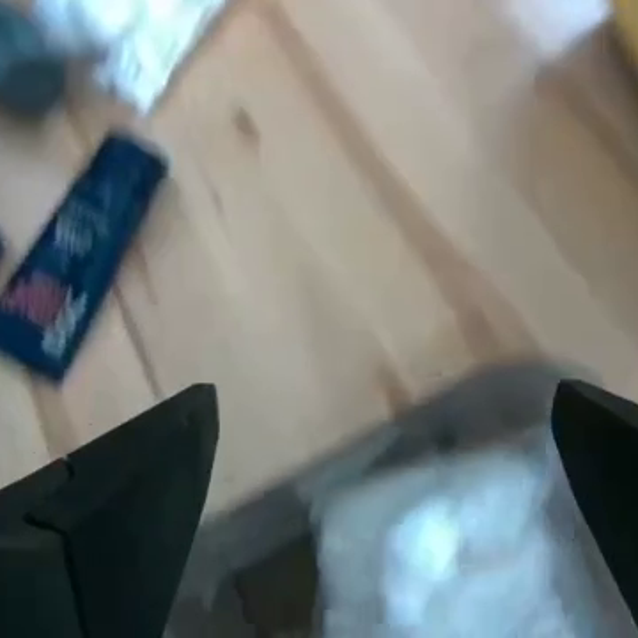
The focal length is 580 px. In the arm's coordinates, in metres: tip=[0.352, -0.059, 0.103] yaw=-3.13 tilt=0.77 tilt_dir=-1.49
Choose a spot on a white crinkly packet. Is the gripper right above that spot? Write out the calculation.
White crinkly packet: at (445, 530)
Going straight down, the gripper lands at: (394, 469)
Offset right in the picture ≈ 0.013 m
Offset up in the picture ≈ -0.018 m
Picture right, in the arm's axes = (cos(yaw), sin(yaw)) = (cos(-3.13), sin(-3.13)) = (-1.000, -0.012)
Picture up, in the arm's axes = (-sin(yaw), cos(yaw)) = (0.012, -1.000)
Move = offset right × picture right + offset up × picture up = 0.013 × (-1.000, -0.012) + (-0.018) × (0.012, -1.000) = (-0.013, 0.018) m
Target = tip + move = (0.352, -0.059) + (-0.013, 0.018) = (0.339, -0.041) m
Distance to move = √((-0.013)² + 0.018²) = 0.022 m
Lined up (within 0.02 m)? 0.022 ≥ 0.02, so no
